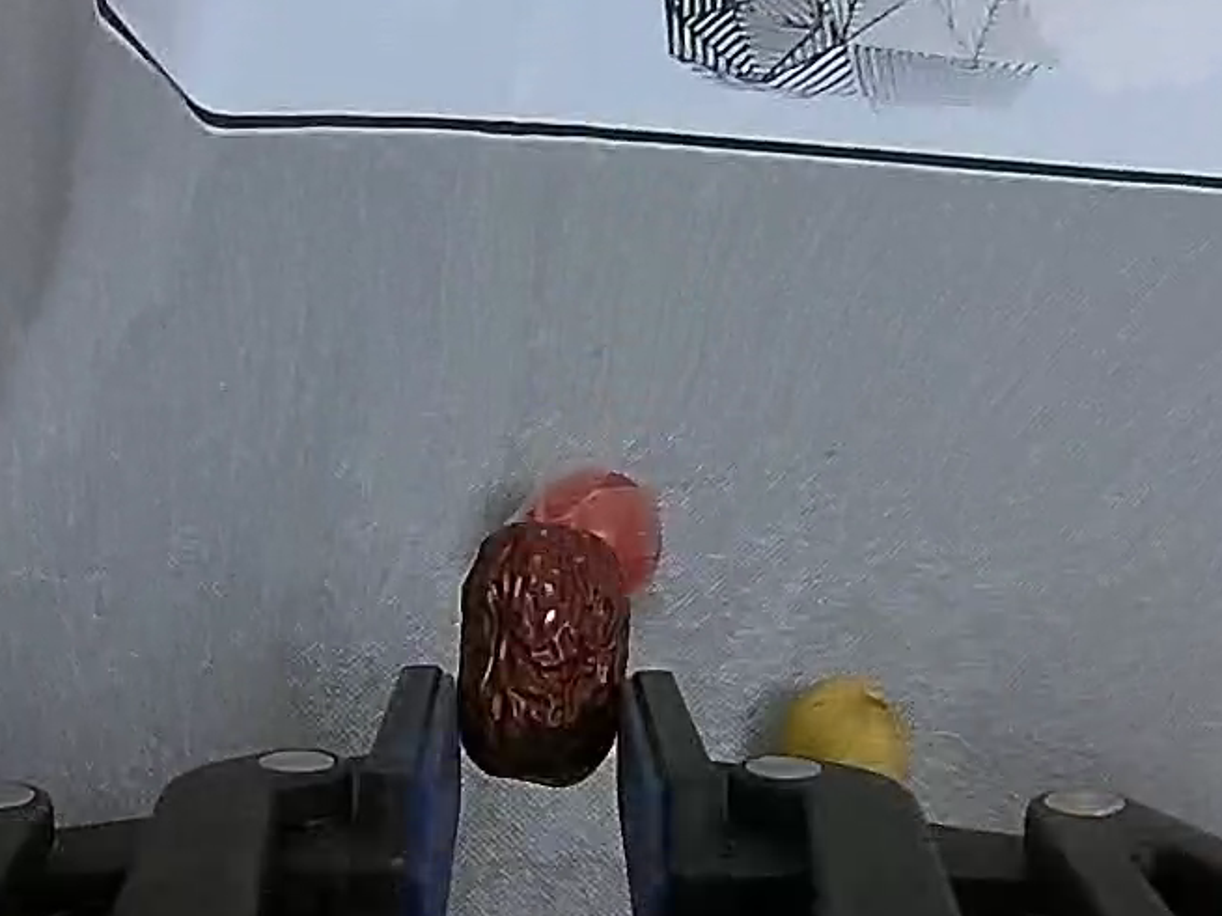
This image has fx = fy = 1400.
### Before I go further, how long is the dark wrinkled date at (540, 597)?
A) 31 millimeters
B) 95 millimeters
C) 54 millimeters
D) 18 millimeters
A

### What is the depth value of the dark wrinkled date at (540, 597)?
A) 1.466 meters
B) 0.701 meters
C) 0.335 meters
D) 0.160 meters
D

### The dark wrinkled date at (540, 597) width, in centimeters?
1.9 centimeters

